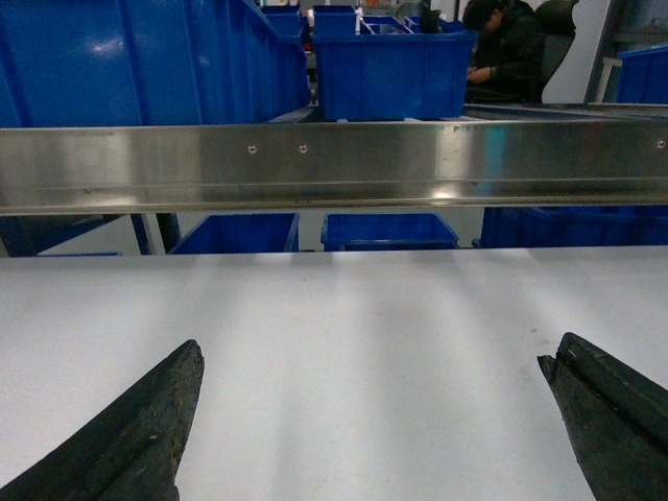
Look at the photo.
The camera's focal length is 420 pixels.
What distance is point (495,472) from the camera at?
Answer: Its depth is about 30.2 cm.
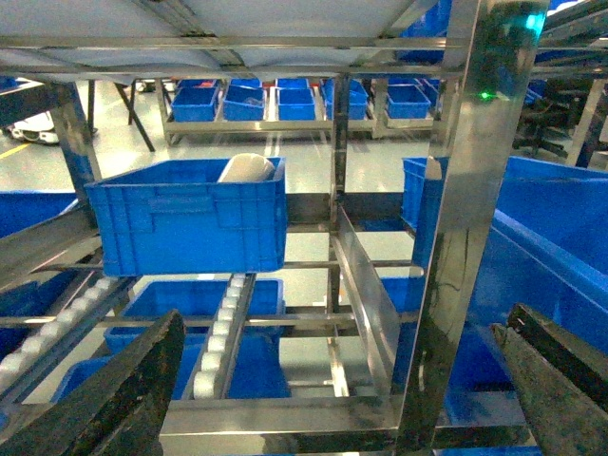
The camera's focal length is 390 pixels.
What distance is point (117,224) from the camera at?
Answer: Its depth is about 62.3 cm.
